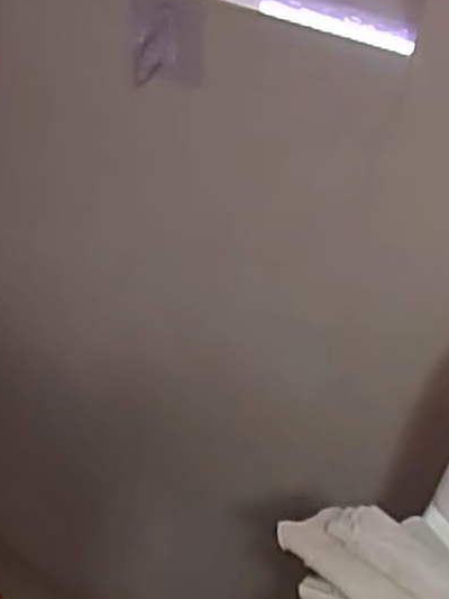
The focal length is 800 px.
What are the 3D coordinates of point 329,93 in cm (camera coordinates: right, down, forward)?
(7.3, -14.4, 57.1)

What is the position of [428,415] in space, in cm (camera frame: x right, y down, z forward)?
(18.2, 10.5, 74.1)

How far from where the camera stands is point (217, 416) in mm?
873

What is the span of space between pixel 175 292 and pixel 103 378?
0.172 meters

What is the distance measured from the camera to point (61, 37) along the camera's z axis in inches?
26.99

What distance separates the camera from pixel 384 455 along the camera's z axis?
0.794m

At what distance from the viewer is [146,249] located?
79.7 cm

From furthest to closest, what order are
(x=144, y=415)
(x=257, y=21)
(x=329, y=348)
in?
(x=144, y=415)
(x=329, y=348)
(x=257, y=21)

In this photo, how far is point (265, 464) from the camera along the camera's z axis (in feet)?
2.853

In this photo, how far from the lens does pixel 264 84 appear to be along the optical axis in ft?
1.919

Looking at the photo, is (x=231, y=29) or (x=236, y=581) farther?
(x=236, y=581)

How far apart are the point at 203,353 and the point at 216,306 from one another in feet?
0.218

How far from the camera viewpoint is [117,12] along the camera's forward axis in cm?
61.9

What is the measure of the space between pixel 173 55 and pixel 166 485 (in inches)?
20.72

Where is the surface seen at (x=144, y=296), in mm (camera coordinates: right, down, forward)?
(-85, -3, 838)

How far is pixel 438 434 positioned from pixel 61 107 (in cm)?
46.4

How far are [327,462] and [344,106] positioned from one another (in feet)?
1.299

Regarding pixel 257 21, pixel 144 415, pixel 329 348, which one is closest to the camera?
pixel 257 21

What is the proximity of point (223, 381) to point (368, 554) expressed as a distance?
1.307 feet

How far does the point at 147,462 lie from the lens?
3.084 ft

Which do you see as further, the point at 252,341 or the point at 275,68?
the point at 252,341

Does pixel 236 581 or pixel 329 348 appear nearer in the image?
pixel 329 348

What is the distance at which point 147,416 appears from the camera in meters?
0.918
